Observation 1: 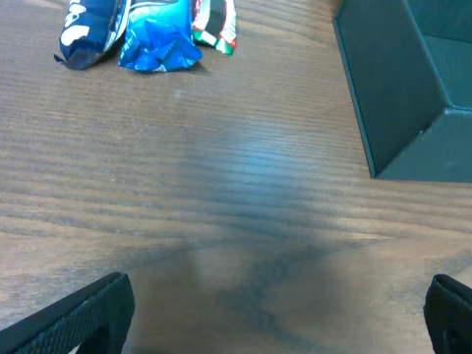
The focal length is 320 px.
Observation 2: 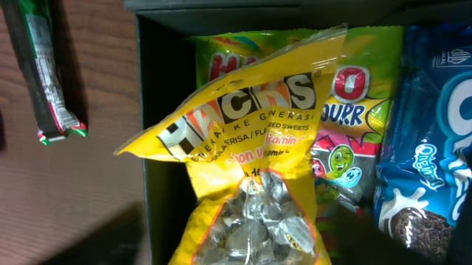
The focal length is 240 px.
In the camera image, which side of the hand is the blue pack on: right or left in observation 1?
left
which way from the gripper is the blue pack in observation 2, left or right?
right
